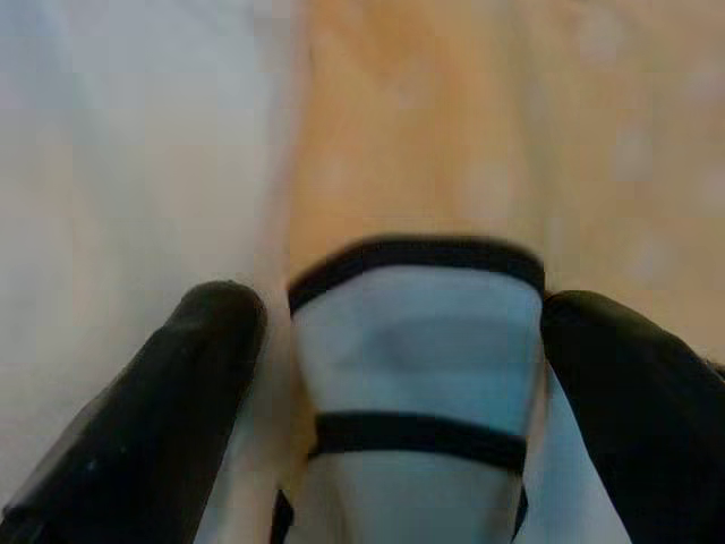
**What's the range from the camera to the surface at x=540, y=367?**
4 in.

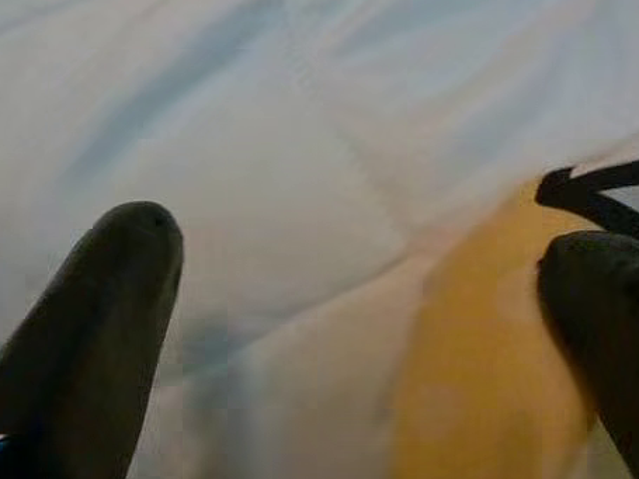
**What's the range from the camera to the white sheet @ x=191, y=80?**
6 in.

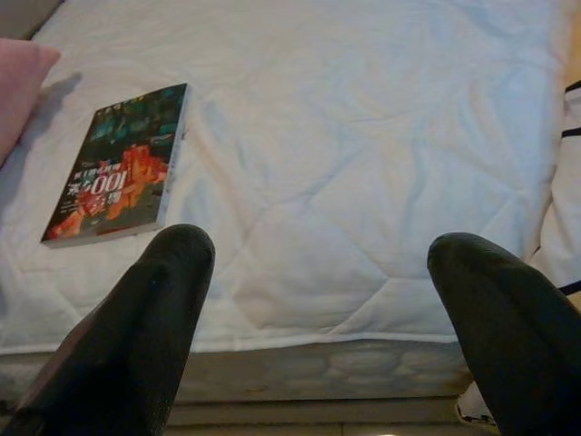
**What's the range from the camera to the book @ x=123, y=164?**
16 in.

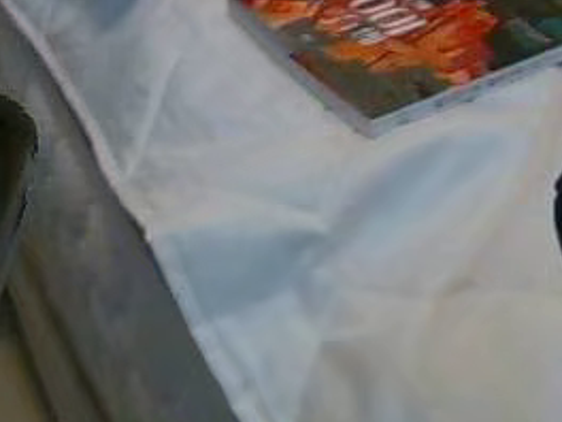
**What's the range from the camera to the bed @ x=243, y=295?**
14 in.

